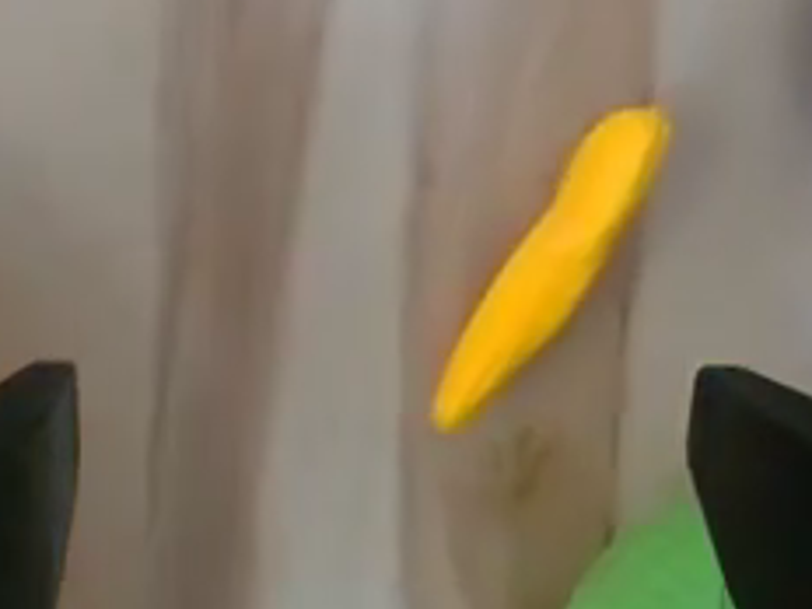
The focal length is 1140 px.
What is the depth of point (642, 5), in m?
0.204
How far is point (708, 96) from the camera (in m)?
0.207
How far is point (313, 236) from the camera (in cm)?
20.4
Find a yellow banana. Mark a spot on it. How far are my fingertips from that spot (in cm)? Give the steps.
Where the fingertips would meet: pixel (391, 413), depth ≈ 11.0 cm
Yellow banana: pixel (544, 278), depth ≈ 20.1 cm
Forward = object depth − fingertip depth = 20.1 − 11.0 = 9.1 cm
Right of the fingertips ≈ 3.6 cm
Down from the fingertips ≈ -0.8 cm
Distance = √(forward² + right² + down²) = √(9.1² + 3.6² + (-0.8)²) = 9.8 cm
